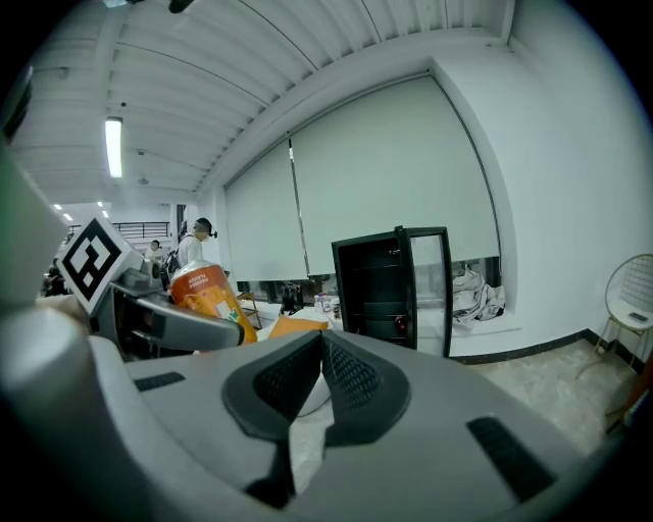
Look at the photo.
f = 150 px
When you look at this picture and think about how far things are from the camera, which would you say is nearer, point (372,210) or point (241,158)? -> Point (372,210).
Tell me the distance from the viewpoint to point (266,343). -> 84 millimeters.
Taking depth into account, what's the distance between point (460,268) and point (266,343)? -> 1356 millimeters.
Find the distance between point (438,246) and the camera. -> 749 millimeters.
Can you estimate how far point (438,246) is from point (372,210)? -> 656 millimeters.
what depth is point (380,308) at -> 1035 millimeters.
